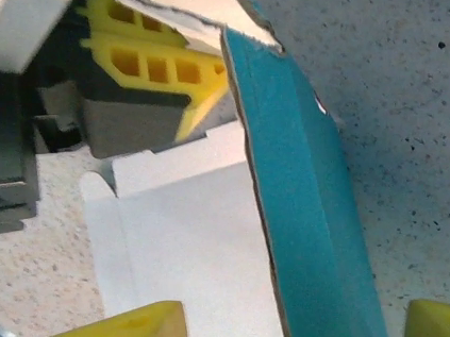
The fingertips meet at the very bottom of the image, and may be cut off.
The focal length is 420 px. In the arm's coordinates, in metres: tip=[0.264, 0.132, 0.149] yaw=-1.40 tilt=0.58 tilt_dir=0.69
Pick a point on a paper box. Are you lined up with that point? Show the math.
Paper box: at (234, 223)
Spot straight below the gripper: (374, 240)
Gap right in the image ≈ -0.084 m
Gap up in the image ≈ 0.008 m
Image right, in the arm's axes = (cos(yaw), sin(yaw)) = (cos(-1.40), sin(-1.40)) = (0.170, -0.985)
Image up, in the arm's axes = (-sin(yaw), cos(yaw)) = (0.985, 0.170)
Move = gap right × image right + gap up × image up = -0.084 × (0.170, -0.985) + 0.008 × (0.985, 0.170) = (-0.006, 0.084) m
Target = tip + move = (0.264, 0.132) + (-0.006, 0.084) = (0.258, 0.216) m
Length of the move = √((-0.006)² + 0.084²) = 0.084 m
Lined up (within 0.02 m)? 0.084 ≥ 0.02, so no
